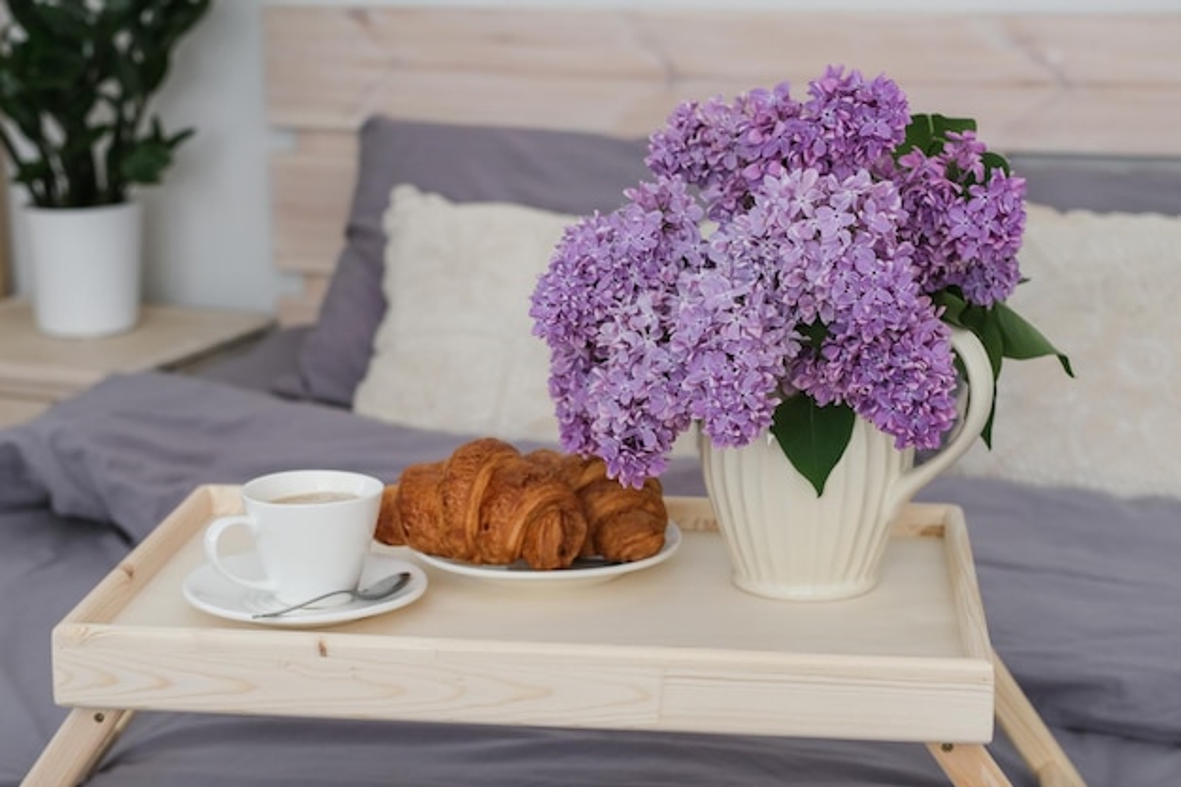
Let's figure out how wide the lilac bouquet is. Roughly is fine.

My estimate is 0.3 m.

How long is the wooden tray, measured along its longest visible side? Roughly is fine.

Roughly 0.5 m.

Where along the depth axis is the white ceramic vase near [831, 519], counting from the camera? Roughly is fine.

I'd say 1.6 m.

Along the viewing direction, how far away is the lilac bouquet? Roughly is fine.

1.5 m from the camera.

